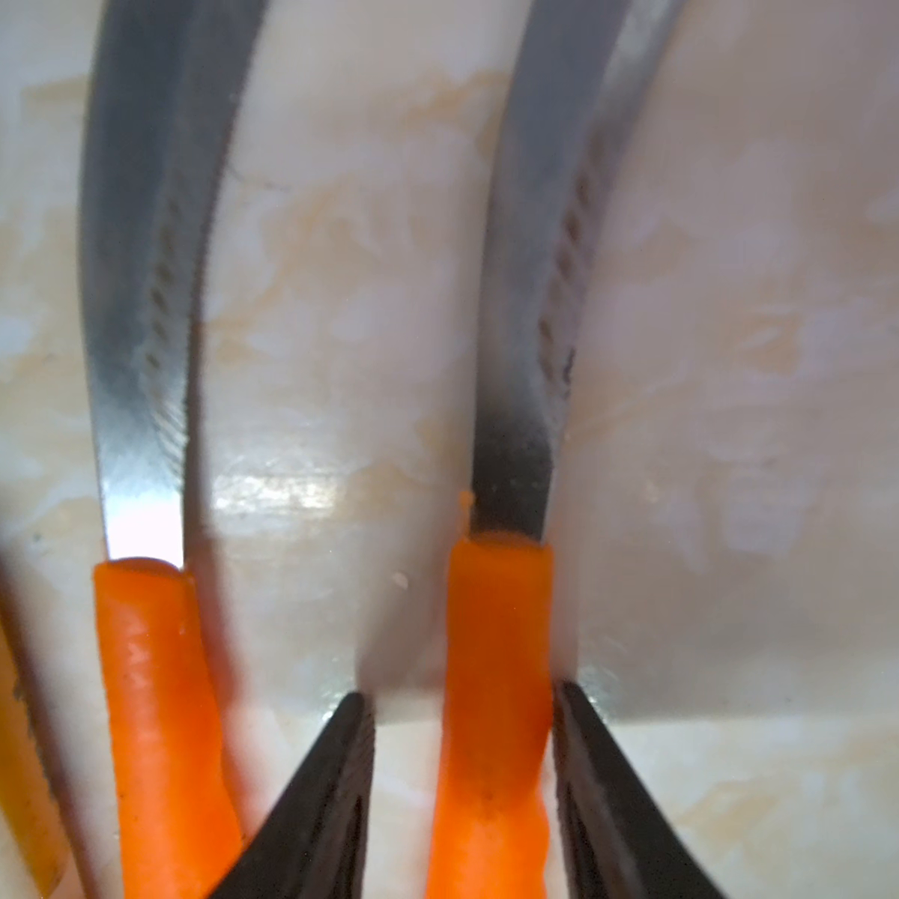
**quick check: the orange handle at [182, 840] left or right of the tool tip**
left

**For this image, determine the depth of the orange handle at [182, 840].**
93 mm

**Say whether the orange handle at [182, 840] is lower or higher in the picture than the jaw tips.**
lower

